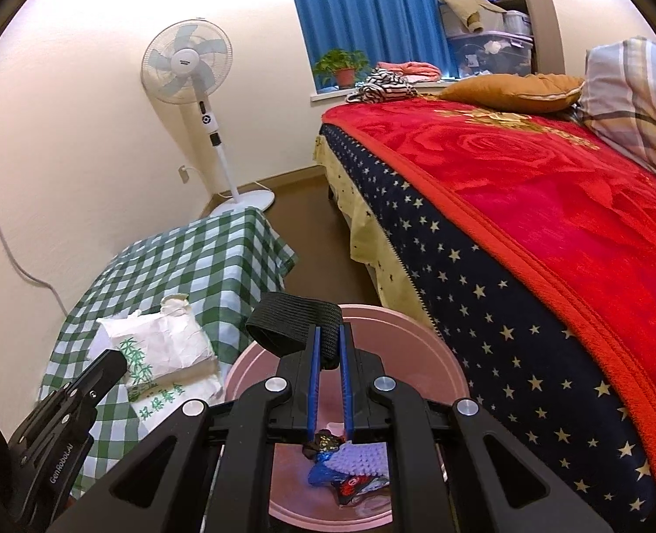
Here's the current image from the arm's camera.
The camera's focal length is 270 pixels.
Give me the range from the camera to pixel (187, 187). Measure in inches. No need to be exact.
49 inches.
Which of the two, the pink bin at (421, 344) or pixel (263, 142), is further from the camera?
Pixel (263, 142).
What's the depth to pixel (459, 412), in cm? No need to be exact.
6 centimetres.
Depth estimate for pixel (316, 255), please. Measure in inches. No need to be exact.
41 inches.
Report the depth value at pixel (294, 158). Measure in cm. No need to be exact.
152 centimetres.
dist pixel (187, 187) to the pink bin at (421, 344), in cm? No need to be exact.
137 centimetres.
